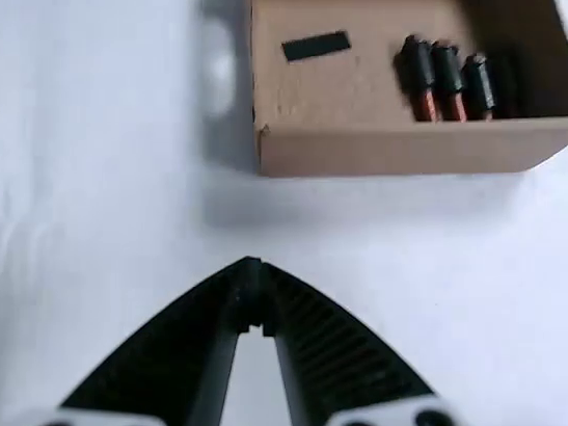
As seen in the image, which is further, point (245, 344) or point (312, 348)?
point (245, 344)

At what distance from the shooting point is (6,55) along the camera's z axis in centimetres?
34.3

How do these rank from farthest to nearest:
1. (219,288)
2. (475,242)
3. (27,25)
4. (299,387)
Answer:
(27,25) → (475,242) → (219,288) → (299,387)

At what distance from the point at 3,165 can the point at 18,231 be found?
0.049 meters

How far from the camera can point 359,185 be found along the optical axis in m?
0.314

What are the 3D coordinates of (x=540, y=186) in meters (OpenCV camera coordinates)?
(0.175, -0.018, 0.321)

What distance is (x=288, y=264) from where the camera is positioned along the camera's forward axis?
0.951 ft

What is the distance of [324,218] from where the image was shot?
0.994 feet

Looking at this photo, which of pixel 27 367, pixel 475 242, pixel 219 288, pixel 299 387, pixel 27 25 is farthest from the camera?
pixel 27 25

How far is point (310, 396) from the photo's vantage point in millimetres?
86

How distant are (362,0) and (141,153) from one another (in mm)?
217

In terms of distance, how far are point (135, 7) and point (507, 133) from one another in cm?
28.8

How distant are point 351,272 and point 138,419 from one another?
224mm

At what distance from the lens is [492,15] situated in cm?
37.5

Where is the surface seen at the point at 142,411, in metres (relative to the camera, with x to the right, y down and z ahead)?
(-0.024, 0.034, 0.081)

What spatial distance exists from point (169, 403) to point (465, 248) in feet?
0.842

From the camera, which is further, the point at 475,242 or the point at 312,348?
the point at 475,242

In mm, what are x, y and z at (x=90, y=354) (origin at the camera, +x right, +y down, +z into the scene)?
(-108, 79, 265)

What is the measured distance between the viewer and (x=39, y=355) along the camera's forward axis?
10.37 inches

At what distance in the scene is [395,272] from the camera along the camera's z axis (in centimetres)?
29.2

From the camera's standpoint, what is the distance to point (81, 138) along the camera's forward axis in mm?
318

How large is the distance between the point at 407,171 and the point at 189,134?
0.150 meters

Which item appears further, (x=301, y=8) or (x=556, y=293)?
(x=301, y=8)
